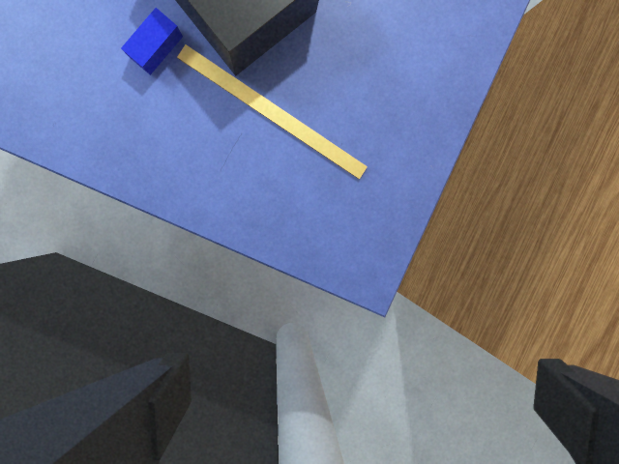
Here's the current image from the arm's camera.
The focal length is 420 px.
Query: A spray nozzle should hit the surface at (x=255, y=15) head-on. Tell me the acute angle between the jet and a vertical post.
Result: 0 deg
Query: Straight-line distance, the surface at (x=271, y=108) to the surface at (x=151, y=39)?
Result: 4.8 inches
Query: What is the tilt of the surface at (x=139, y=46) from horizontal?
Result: 0 deg
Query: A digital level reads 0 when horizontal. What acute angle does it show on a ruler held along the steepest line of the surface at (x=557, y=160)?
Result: 90 deg
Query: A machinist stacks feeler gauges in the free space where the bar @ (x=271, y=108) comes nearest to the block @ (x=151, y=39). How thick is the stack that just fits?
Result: 0.3 inches
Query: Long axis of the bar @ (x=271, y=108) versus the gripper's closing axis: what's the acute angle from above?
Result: 33 deg
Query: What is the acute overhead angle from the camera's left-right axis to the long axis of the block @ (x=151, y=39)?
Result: 50 deg
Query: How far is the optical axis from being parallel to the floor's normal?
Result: 6 deg
